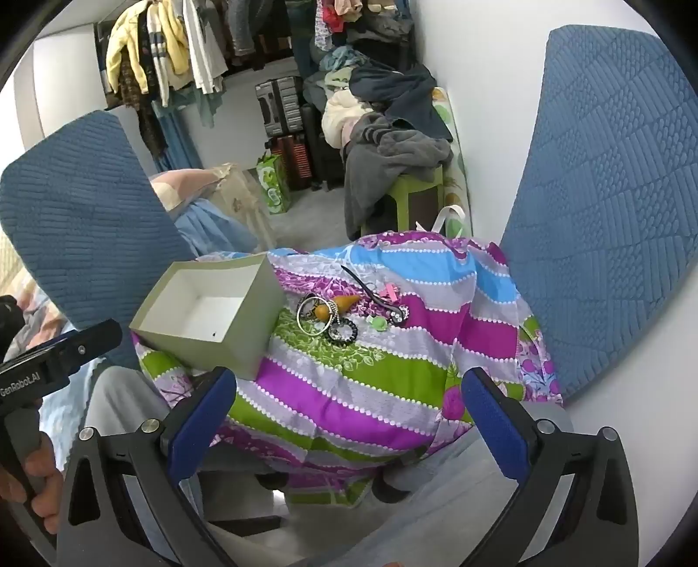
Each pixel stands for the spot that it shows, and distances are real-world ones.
Length of the straight line joining point 369,159 and point 367,232? Answer in a sentence.
Taking depth into account, point 369,159 and point 367,232 are 34.3 cm apart.
How much depth separates point 360,369 from point 255,145? Answer in a sentence.
Behind point 360,369, at a greater camera distance, sits point 255,145, by 167.6 cm.
Tell me the distance from the camera to point 208,391. Answer in a sentence.
Measured from the camera, point 208,391 is 8.4 cm away.
Which has more distance from the camera: point 304,476 or point 536,228? Answer in a sentence.
As for point 536,228 and point 304,476, the farther away is point 304,476.
